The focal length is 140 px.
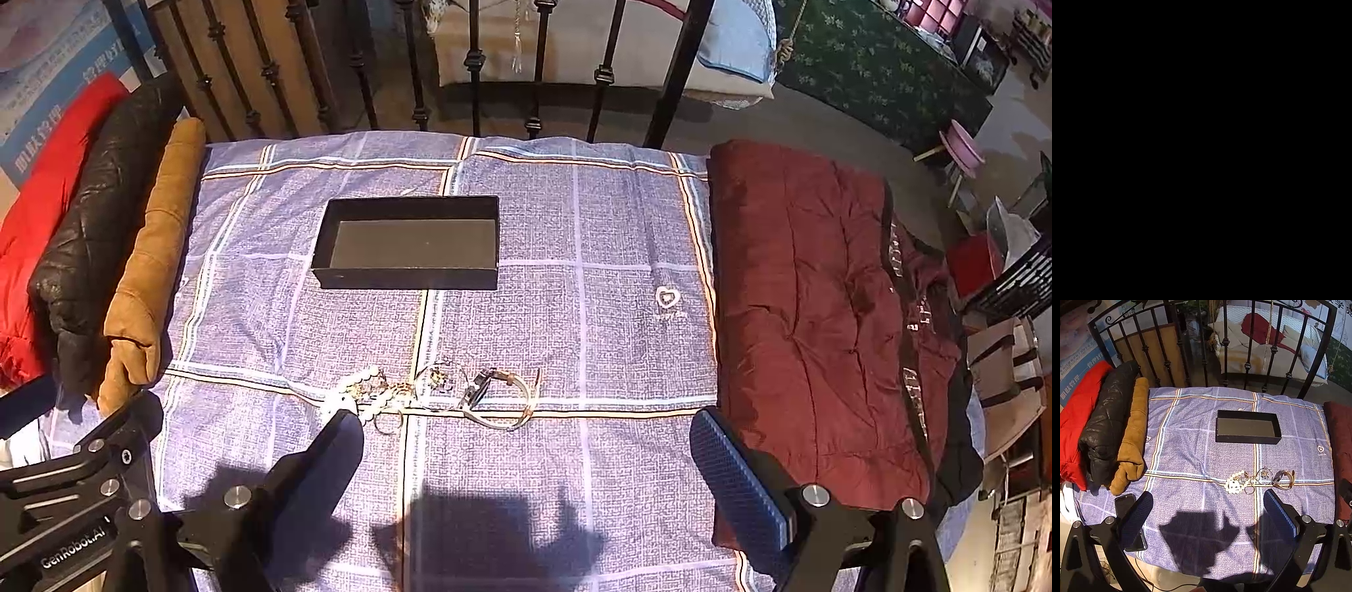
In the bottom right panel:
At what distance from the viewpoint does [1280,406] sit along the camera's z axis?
1.536 ft

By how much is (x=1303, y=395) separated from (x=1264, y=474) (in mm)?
605

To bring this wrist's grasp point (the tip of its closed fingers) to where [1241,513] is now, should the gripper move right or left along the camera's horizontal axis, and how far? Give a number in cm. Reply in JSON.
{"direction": "right", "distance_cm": 8.8}

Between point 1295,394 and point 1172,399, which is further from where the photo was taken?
point 1295,394

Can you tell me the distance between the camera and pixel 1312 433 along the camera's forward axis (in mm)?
404

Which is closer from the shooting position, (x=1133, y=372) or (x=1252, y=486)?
(x=1252, y=486)

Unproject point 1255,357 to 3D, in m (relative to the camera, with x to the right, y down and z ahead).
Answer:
(0.407, -0.738, 0.922)

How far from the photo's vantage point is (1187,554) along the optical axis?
0.26 metres

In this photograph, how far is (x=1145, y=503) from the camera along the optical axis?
0.10 m

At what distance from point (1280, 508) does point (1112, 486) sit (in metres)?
0.41

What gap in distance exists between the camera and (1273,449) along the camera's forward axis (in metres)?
0.40

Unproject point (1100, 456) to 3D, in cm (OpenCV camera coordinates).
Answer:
(-25.1, 2.2, 25.8)

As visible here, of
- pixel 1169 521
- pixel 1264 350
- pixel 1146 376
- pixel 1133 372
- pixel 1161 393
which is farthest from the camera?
pixel 1264 350

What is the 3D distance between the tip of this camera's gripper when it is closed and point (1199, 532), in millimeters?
236

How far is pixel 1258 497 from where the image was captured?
32.9cm

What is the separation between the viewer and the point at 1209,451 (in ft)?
1.32

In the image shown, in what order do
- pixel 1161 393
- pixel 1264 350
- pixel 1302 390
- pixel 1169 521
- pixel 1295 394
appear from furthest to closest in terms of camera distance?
pixel 1295 394
pixel 1264 350
pixel 1302 390
pixel 1161 393
pixel 1169 521

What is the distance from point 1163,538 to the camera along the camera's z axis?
0.923 feet

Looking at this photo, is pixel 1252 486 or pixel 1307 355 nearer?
pixel 1252 486

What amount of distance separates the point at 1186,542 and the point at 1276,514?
28.7 cm

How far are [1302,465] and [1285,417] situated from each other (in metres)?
0.19

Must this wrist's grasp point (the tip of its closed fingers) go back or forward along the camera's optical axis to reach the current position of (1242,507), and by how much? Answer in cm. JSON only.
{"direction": "forward", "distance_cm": 18.9}

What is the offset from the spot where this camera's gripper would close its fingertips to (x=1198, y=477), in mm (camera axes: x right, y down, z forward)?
(-23, 46, 237)

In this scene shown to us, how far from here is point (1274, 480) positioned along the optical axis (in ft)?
1.15

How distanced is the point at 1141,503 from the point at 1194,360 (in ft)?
6.01

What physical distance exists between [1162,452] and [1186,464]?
0.09 metres

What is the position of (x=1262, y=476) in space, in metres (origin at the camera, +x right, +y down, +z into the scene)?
(0.160, 0.087, 0.361)
